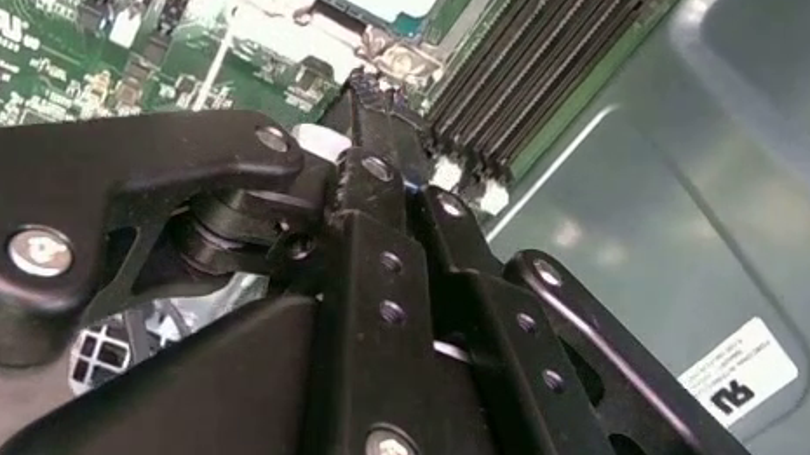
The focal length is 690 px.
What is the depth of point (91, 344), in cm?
24.9
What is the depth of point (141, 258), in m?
0.10
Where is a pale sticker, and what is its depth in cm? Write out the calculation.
Position in the image: (748, 366)
Opposite edges: (718, 347), (761, 402)
Span in pixels = √((761 - 718)² + (402 - 347)²) = 70 px
Real span ≈ 1.5 cm
Distance from the camera = focal length × real span / span in pixels = 690 × 1.5 / 70 = 14.8 cm
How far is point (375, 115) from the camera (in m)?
0.15
